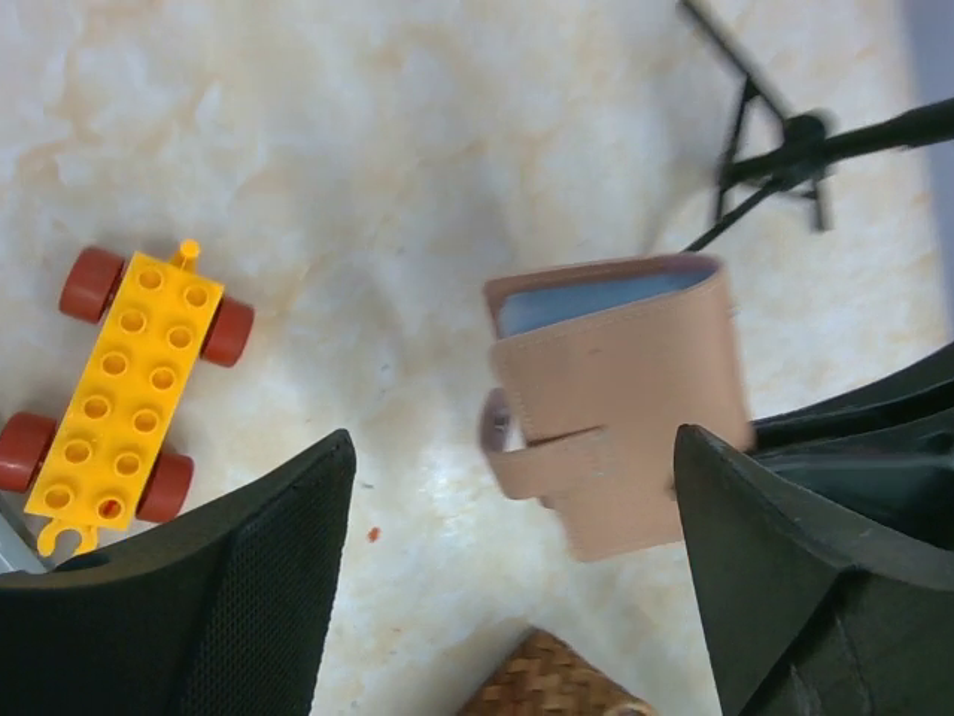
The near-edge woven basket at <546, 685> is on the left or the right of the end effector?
I'm going with right.
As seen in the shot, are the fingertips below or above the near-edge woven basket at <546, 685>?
In the shot, the fingertips are above the near-edge woven basket at <546, 685>.
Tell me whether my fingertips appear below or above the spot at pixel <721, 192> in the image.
The fingertips appear below the spot at pixel <721, 192> in the image.
